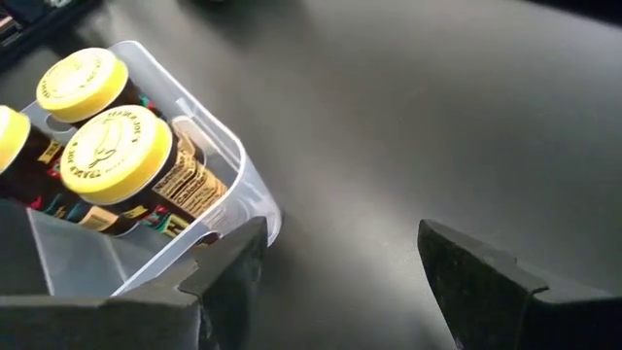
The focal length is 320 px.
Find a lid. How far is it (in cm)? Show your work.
Position in the image: (115, 155)
Opposite edges: (79, 194), (152, 113)
Apparent size = sqrt((152 - 79)^2 + (194 - 113)^2) = 109 px
Physical size ≈ 4.8 cm
Depth = focal length * physical size / apparent size = 320 * 4.8 / 109 = 14.1 cm
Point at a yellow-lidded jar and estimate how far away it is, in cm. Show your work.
Position in the image: (128, 169)
Opposite edges: (104, 206), (176, 137)
Apparent size = sqrt((176 - 104)^2 + (206 - 137)^2) = 100 px
Physical size ≈ 4.6 cm
Depth = focal length * physical size / apparent size = 320 * 4.6 / 100 = 14.7 cm
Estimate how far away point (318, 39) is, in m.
0.327
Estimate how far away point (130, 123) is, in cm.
14.8
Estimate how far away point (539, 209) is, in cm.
19.3
